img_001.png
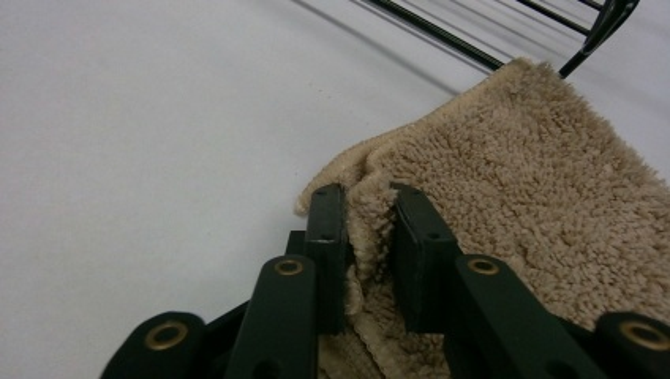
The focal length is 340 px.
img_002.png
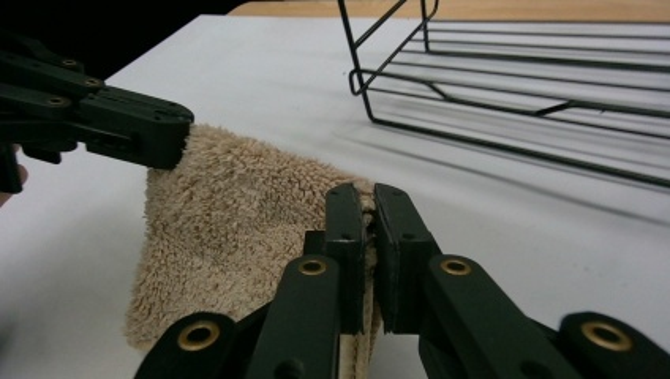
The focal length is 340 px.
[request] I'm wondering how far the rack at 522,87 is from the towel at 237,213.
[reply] 9.4 in
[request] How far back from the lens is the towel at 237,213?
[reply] 5.4 in
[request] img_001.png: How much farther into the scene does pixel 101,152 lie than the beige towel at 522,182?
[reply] 0.8 in
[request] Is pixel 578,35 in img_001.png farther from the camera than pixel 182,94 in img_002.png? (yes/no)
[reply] no
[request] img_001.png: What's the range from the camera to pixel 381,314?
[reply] 3.3 in
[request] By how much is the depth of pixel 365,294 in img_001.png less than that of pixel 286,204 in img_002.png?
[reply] 1.7 in
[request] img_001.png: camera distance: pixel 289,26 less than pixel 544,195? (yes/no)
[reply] no
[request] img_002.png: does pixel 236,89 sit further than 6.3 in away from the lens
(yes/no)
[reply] yes
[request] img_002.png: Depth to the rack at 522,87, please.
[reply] 10.3 in
